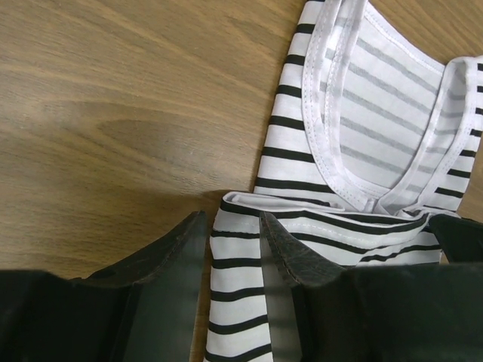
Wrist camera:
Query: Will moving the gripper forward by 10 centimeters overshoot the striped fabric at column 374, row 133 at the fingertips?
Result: yes
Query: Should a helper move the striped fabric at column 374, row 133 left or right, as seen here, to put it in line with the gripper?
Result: left
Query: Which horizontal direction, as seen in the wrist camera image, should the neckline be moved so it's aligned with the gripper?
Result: left
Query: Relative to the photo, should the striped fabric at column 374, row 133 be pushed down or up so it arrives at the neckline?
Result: down
